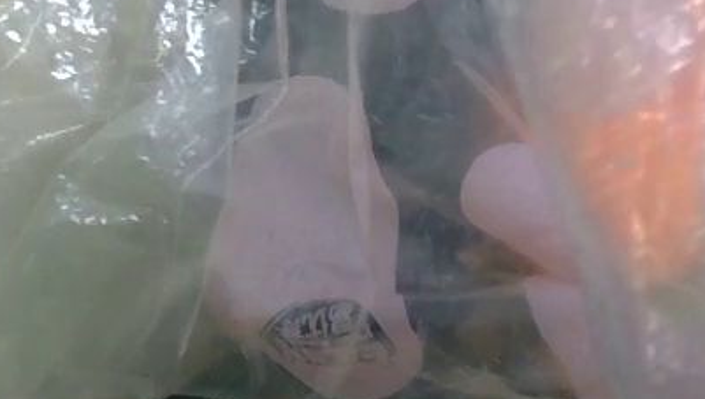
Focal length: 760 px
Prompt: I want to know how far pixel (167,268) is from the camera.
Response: The camera is 14.6 centimetres from pixel (167,268).

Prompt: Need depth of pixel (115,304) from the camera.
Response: Maybe 14.4 centimetres.

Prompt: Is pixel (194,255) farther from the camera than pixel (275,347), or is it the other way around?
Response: Pixel (194,255) is the more distant one.

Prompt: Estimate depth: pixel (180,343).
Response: Depth: 14.7 centimetres.

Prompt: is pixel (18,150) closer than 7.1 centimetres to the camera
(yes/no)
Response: no

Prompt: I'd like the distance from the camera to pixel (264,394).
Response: Depth: 12.8 centimetres.

